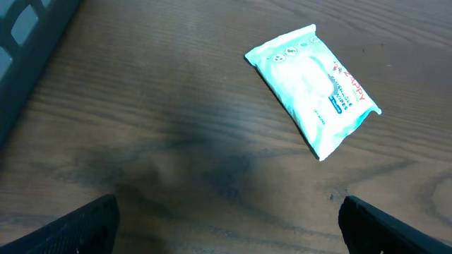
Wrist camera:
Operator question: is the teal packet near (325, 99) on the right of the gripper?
yes

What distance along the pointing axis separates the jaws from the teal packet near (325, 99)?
approximately 0.124 m

